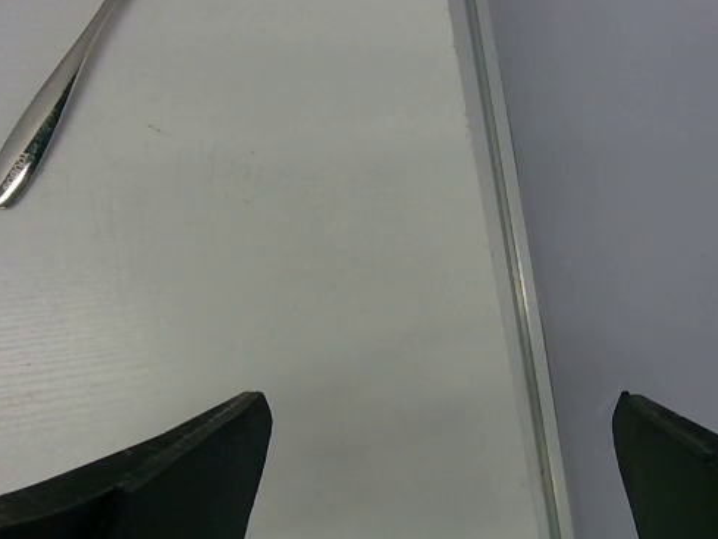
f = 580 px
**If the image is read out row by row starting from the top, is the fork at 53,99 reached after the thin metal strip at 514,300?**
no

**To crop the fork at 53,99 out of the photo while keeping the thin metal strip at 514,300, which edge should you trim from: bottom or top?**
top

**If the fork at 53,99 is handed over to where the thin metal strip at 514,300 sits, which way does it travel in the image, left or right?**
right

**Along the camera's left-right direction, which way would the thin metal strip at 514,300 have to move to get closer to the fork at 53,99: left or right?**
left

